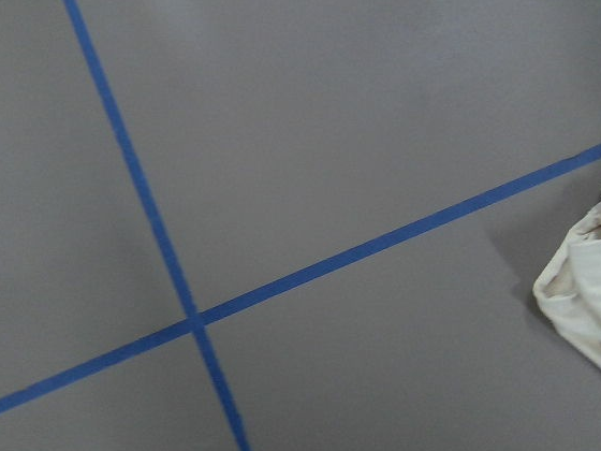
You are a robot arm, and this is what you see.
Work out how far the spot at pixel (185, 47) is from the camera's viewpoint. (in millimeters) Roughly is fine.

395 millimeters

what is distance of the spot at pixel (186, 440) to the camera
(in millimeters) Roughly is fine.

349 millimeters

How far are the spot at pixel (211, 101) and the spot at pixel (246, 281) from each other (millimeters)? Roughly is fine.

142 millimeters

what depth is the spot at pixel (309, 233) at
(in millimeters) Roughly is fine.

367 millimeters

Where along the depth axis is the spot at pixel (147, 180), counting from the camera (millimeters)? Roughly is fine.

380 millimeters

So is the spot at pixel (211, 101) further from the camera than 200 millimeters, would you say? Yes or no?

yes

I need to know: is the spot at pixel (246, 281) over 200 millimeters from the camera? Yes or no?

yes

